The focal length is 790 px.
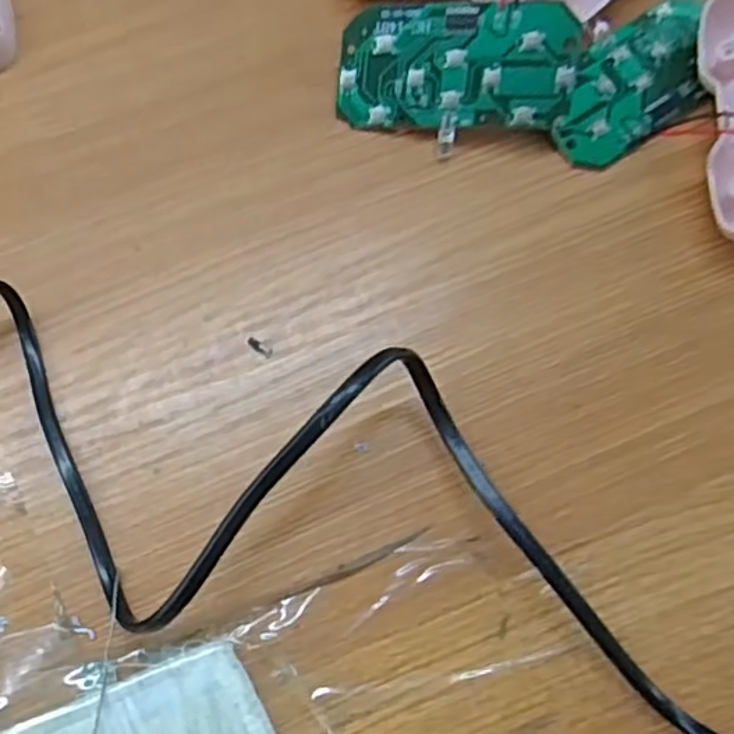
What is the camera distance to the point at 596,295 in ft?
0.920

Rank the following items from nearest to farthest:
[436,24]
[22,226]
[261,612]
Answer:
[261,612] → [22,226] → [436,24]

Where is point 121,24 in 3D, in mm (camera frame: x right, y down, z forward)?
(-89, -120, 289)

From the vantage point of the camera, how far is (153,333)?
25.1 centimetres

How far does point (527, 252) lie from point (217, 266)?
0.331 ft

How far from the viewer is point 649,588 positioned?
0.824ft

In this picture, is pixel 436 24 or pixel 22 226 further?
pixel 436 24

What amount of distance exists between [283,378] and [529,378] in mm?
77

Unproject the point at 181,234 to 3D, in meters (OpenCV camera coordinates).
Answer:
(-0.063, -0.043, 0.264)

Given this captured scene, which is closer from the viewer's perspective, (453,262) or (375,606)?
(375,606)

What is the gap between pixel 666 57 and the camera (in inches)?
12.34

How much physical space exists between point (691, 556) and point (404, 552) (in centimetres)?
8.5

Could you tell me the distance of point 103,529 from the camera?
22.5cm

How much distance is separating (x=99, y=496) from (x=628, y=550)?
16.0cm

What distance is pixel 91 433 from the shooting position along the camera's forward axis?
235 millimetres

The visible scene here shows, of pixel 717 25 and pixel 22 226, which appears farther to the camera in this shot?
pixel 717 25

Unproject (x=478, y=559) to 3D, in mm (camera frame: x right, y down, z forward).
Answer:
(32, 59, 243)

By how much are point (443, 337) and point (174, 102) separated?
0.404 ft

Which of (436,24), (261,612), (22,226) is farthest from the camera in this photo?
(436,24)

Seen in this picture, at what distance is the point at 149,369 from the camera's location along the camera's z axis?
246mm

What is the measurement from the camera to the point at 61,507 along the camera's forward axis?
0.225 metres

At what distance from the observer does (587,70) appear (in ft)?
1.011

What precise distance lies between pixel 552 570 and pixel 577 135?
5.91 inches
